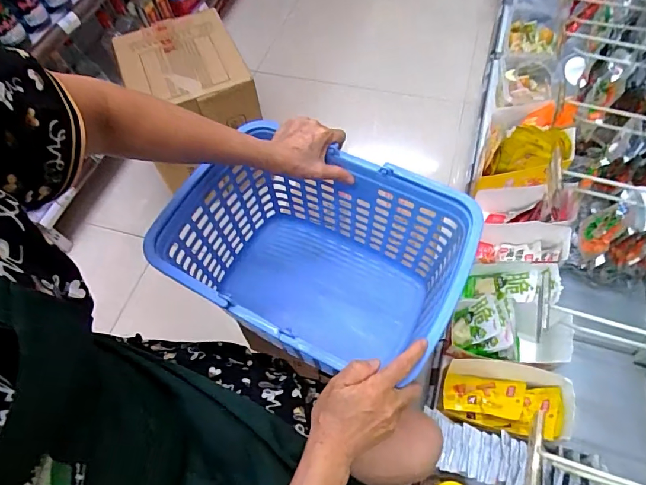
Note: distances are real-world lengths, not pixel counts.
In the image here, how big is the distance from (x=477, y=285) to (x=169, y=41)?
102.7 centimetres

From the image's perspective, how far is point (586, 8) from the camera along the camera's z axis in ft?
3.889

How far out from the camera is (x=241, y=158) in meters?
0.567

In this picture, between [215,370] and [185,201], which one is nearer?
[215,370]

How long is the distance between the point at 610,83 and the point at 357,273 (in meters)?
0.667

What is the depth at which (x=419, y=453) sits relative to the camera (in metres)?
0.524

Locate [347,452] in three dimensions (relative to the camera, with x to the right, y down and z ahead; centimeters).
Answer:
(2.4, 20.8, 41.7)

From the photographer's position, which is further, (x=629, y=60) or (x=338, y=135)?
(x=629, y=60)

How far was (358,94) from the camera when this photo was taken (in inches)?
65.55

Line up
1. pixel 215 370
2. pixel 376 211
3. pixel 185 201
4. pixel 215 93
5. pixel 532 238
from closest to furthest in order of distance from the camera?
1. pixel 215 370
2. pixel 185 201
3. pixel 376 211
4. pixel 532 238
5. pixel 215 93

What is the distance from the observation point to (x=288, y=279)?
77.5 cm

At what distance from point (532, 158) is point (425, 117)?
78.4 centimetres

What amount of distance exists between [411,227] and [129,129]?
414mm

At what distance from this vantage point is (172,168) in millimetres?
1349

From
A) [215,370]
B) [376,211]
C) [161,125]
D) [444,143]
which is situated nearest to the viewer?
[161,125]

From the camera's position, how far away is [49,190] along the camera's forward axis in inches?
13.48

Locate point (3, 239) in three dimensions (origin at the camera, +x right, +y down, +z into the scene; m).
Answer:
(-0.200, -0.002, 0.263)

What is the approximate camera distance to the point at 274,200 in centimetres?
78.2

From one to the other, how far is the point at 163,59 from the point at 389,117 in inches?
34.99

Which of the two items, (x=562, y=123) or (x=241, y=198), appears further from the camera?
(x=562, y=123)

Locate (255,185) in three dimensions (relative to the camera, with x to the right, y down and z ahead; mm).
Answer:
(-117, -99, 727)

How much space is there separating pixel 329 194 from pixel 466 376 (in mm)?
509

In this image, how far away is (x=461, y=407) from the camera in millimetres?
835
